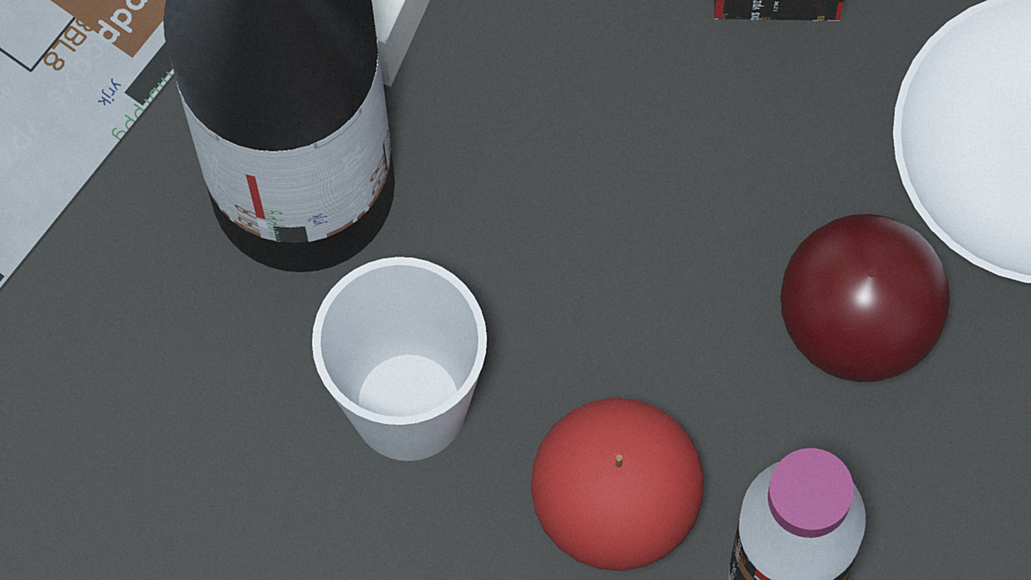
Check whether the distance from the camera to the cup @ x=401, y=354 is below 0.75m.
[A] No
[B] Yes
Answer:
[A]
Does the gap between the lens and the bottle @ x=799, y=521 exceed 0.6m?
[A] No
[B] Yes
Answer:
[B]
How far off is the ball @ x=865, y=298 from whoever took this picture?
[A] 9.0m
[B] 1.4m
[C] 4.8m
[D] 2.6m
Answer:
[B]
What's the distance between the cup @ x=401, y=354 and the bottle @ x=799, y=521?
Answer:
0.2m
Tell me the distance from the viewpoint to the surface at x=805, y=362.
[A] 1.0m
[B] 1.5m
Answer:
[B]
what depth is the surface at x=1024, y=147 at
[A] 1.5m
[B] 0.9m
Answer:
[A]
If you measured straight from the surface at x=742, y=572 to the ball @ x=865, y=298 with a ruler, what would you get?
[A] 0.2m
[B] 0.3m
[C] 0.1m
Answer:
[C]
